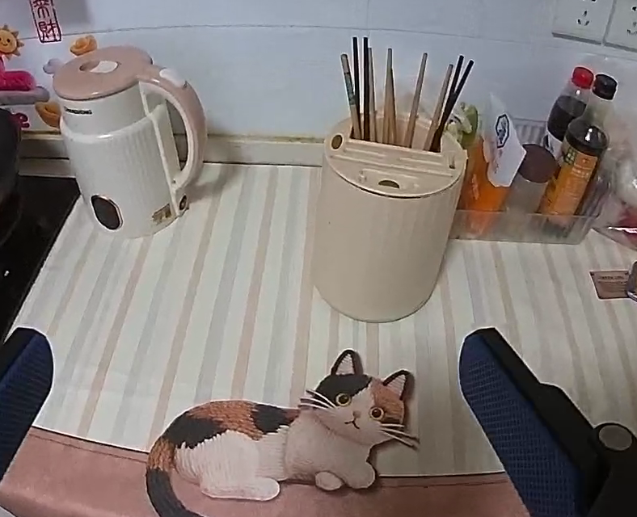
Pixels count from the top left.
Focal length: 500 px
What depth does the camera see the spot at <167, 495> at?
44.1 cm
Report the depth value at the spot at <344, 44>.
62.2 cm
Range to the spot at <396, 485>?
46.2 cm
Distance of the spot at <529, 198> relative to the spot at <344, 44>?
32.5 cm
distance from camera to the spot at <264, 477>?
46.4 cm
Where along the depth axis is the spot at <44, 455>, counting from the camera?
44.9 cm
